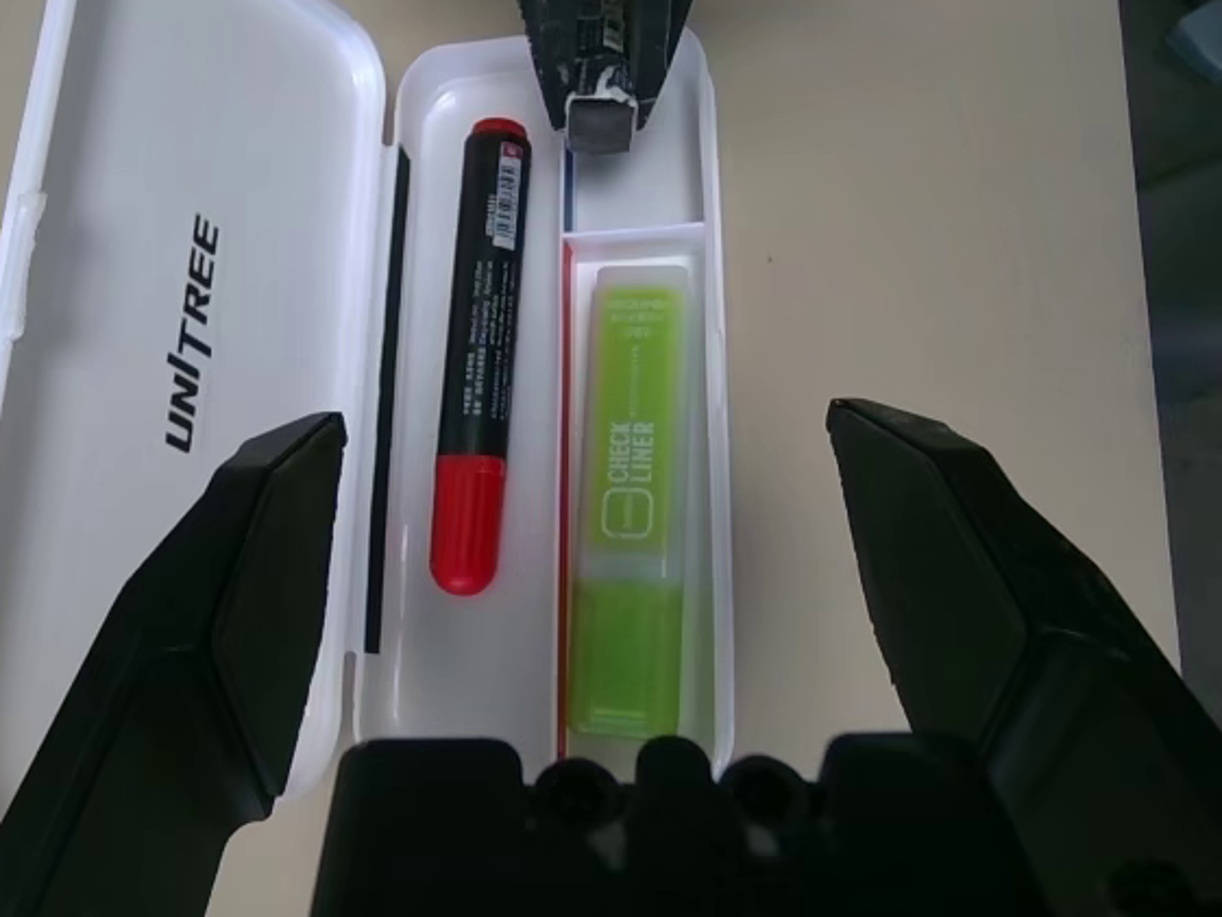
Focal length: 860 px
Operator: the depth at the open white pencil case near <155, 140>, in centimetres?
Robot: 18.6
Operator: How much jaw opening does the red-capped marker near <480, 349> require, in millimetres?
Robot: 16
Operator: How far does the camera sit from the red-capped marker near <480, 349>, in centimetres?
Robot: 21.5
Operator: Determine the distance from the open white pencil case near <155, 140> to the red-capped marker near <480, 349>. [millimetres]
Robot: 87
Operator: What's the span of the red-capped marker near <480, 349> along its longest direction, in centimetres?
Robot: 12.6
